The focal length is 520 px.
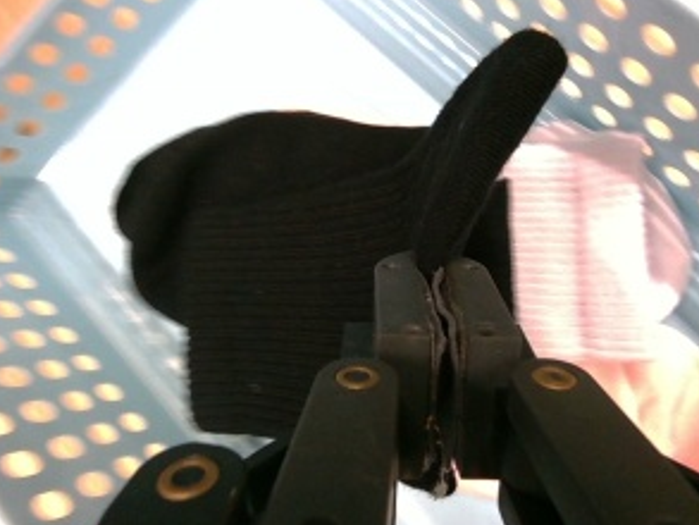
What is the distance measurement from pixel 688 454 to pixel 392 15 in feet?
0.624

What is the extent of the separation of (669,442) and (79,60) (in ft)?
0.837

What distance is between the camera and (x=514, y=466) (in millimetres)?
73

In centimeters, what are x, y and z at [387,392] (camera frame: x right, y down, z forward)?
(0.5, 1.7, 6.8)

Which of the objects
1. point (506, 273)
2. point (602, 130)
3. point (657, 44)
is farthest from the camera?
point (602, 130)

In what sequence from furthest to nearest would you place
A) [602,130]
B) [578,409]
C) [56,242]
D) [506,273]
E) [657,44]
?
1. [56,242]
2. [602,130]
3. [506,273]
4. [657,44]
5. [578,409]

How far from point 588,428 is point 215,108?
0.203 metres

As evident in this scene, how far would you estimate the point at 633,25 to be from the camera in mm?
124

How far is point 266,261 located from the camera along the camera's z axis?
16.4cm

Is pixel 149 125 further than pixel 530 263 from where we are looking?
Yes

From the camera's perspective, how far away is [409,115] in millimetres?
203

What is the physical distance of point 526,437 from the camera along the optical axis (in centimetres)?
6.4

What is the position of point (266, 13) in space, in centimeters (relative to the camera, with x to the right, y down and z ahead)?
(-3.5, -10.6, 22.1)

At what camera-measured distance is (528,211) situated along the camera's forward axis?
0.165 metres

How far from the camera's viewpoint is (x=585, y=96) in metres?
0.165

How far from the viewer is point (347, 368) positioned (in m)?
0.075

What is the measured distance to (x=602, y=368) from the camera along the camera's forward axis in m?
0.165

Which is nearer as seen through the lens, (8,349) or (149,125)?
(8,349)

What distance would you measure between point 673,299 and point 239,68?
190 mm

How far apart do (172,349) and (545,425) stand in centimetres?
18.6

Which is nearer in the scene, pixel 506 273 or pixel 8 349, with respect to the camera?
pixel 506 273

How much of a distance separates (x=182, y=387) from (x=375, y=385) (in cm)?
16.5

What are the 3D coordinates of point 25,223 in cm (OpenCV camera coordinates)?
(-14.3, -1.7, 23.7)
